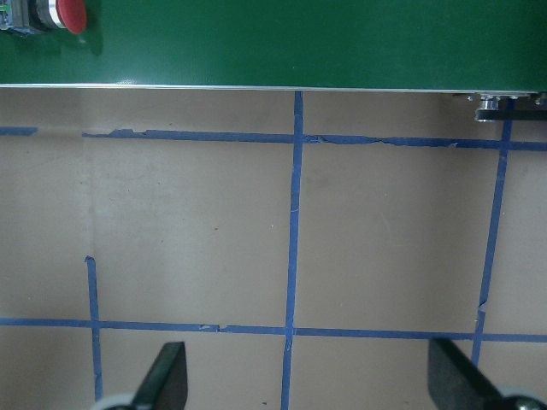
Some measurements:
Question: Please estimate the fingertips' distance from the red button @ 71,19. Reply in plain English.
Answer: Around 0.357 m, I'd say.

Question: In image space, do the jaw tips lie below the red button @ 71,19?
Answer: Yes.

